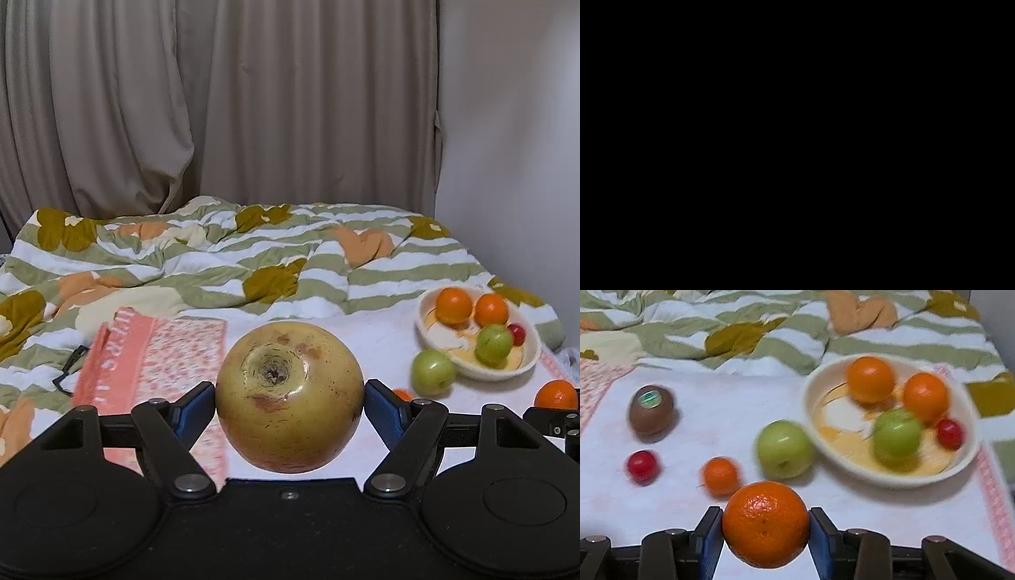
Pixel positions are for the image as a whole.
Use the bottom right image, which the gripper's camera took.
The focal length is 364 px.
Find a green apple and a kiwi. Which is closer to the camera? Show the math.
Green apple: at (785, 449), depth ≈ 31.9 cm
Kiwi: at (651, 412), depth ≈ 37.0 cm
Comparison: 31.9 < 37.0
Closer to the camera: green apple
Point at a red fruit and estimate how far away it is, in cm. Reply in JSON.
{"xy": [642, 465], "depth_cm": 33.4}
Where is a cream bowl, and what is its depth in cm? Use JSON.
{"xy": [967, 452], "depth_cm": 32.3}
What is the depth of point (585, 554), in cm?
8.2
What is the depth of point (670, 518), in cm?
31.5
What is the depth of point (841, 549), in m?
0.101
